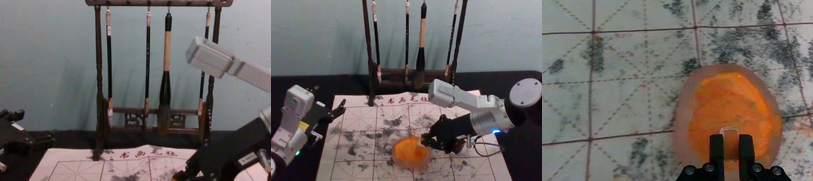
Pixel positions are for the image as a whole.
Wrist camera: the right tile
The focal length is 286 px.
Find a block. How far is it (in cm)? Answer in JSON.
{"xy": [730, 145], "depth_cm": 15.2}
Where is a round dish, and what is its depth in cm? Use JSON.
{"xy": [683, 124], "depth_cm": 23.6}
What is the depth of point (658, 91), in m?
0.26
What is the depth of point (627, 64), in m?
0.26
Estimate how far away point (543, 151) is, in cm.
22.3
